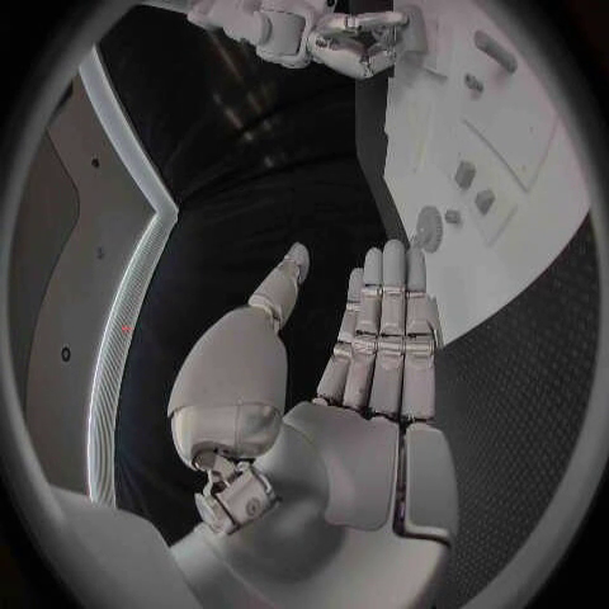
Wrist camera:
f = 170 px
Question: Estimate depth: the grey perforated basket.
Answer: not in the image

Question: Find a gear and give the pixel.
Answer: (426,227)

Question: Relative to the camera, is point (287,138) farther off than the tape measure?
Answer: tape measure not found

